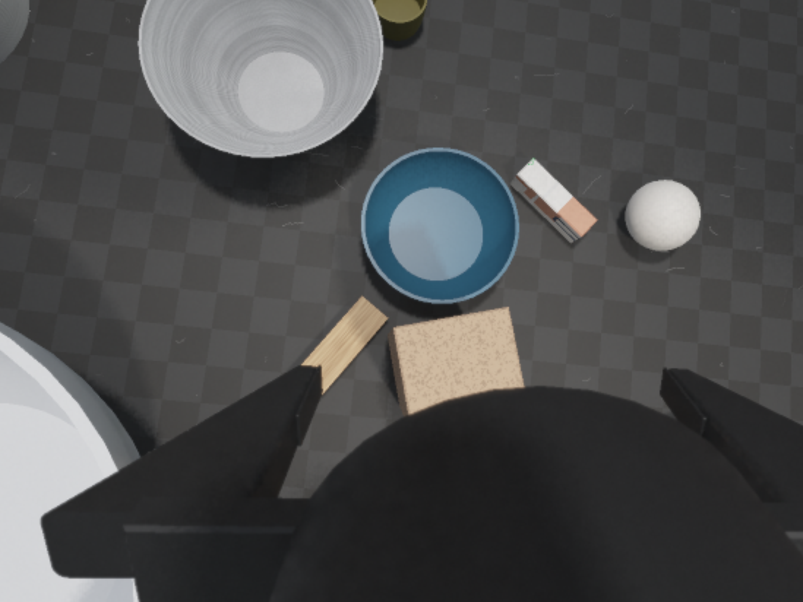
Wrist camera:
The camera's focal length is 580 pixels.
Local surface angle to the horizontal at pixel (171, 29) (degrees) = 60
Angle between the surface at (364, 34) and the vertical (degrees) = 30
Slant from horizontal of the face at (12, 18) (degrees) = 90
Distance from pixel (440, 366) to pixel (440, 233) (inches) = 5
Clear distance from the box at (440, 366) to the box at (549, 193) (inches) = 3
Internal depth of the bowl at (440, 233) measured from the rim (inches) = 1
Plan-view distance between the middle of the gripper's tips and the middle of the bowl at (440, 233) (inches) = 3
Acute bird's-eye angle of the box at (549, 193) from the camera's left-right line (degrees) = 44
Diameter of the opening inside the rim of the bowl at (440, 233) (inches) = 3
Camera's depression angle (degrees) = 85
